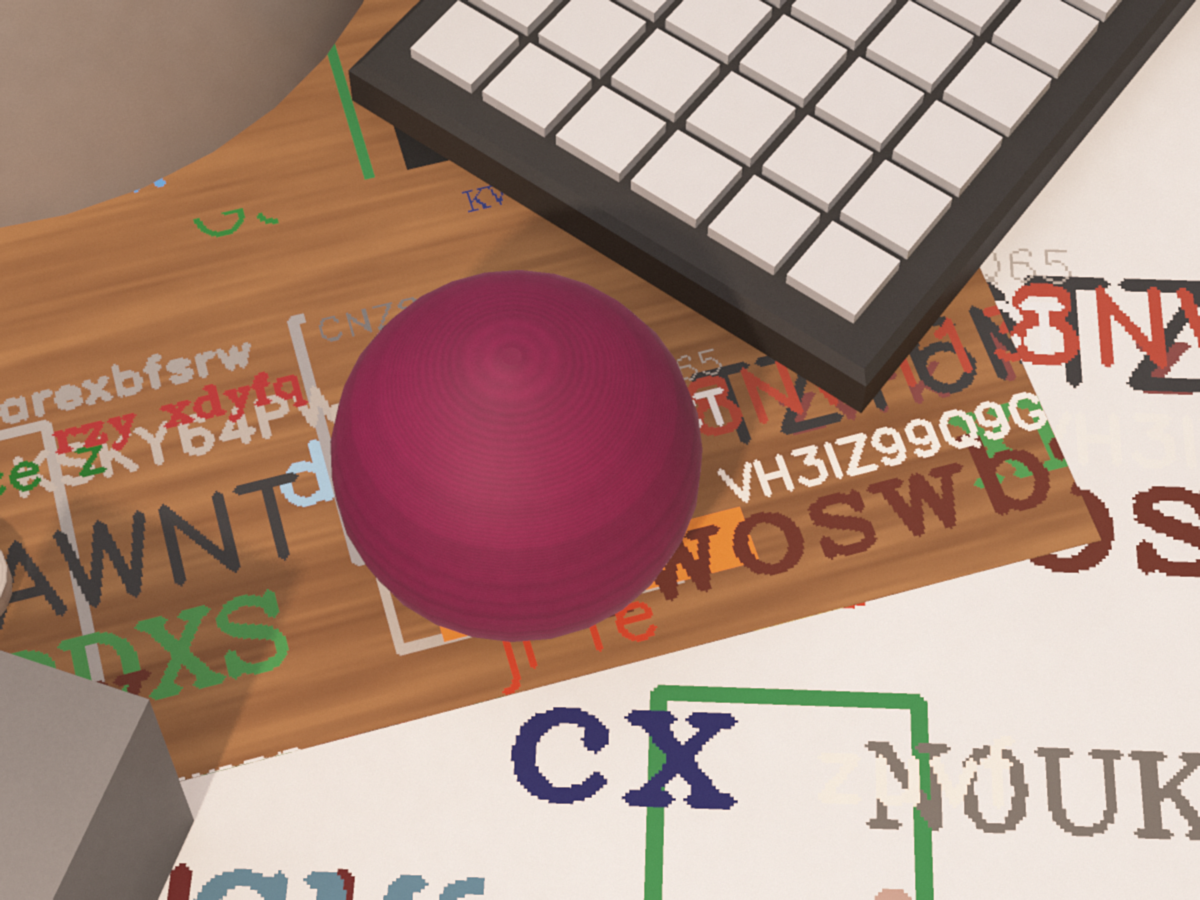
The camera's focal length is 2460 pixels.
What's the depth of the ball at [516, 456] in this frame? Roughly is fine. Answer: 41 cm
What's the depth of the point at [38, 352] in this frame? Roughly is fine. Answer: 49 cm
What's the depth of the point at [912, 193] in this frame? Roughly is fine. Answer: 49 cm
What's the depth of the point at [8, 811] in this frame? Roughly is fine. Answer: 39 cm
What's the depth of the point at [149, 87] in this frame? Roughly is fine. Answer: 49 cm
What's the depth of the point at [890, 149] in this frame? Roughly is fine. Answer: 50 cm
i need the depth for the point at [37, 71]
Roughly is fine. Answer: 47 cm
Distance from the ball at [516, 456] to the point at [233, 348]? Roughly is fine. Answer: 11 cm
